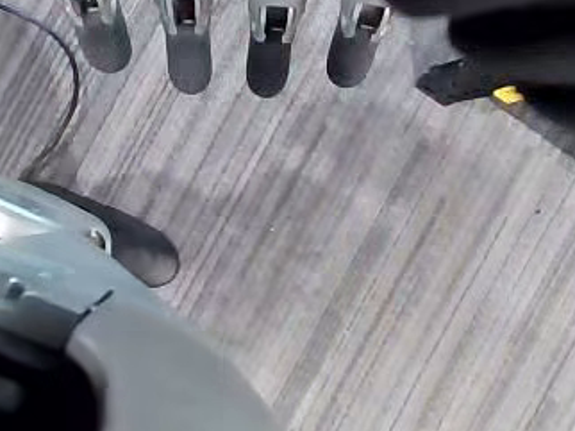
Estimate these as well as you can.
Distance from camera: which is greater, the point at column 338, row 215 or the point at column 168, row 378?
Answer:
Between the point at column 338, row 215 and the point at column 168, row 378, the one lying at greater depth is the point at column 338, row 215.
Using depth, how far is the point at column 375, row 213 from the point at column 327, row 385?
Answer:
The real-world distance between the point at column 375, row 213 and the point at column 327, row 385 is approximately 215 mm.
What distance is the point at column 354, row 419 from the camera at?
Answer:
The point at column 354, row 419 appears at a camera distance of 696 mm.
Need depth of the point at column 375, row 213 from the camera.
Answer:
The estimated depth of the point at column 375, row 213 from the camera is 672 mm.
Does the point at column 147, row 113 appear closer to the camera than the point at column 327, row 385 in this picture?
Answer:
yep
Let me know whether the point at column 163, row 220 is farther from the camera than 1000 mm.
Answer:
nope
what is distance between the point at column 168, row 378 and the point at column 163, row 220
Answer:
The direct distance between the point at column 168, row 378 and the point at column 163, row 220 works out to 474 mm.
